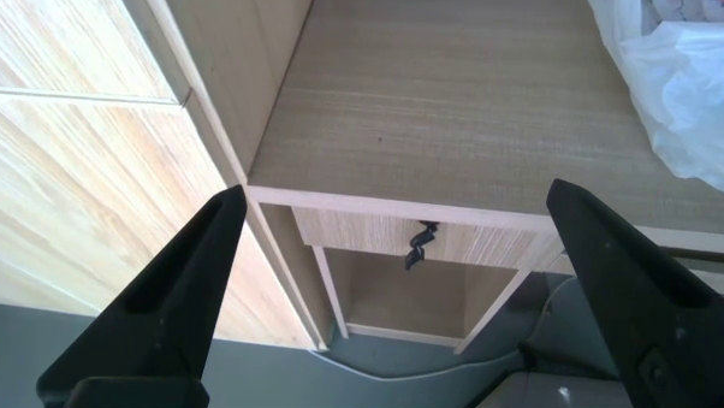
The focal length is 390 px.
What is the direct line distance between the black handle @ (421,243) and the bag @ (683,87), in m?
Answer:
0.247 m
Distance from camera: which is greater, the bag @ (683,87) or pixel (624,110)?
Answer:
pixel (624,110)
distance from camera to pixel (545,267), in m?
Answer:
0.452 m
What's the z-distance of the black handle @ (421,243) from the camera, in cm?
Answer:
38.2 cm
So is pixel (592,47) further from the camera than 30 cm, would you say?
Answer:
yes
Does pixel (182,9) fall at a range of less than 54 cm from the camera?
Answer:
yes
